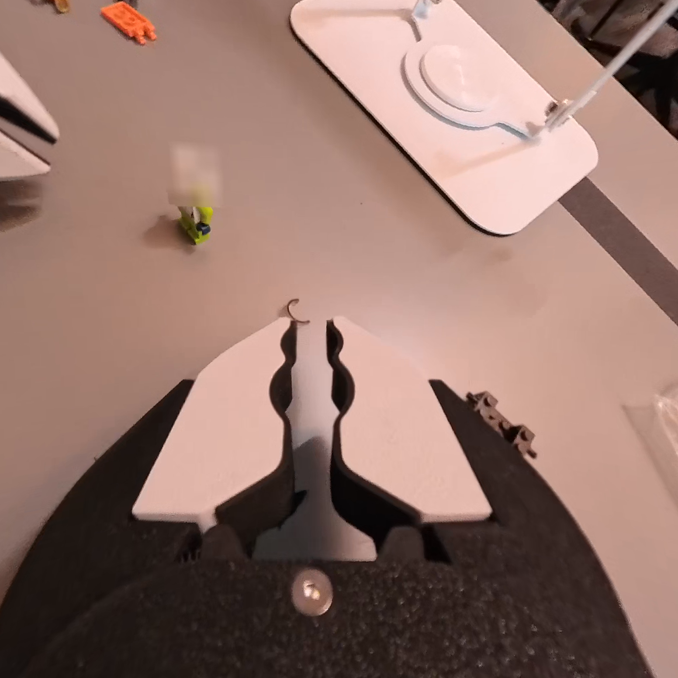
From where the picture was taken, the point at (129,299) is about 0.153 metres away.
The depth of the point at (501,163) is 0.262 metres.
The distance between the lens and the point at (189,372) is 0.151 metres.
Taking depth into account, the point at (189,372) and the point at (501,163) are 0.254 metres apart.
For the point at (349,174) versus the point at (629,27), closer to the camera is the point at (349,174).
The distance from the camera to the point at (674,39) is 2.325 metres.
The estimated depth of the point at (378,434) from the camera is 0.079 metres.
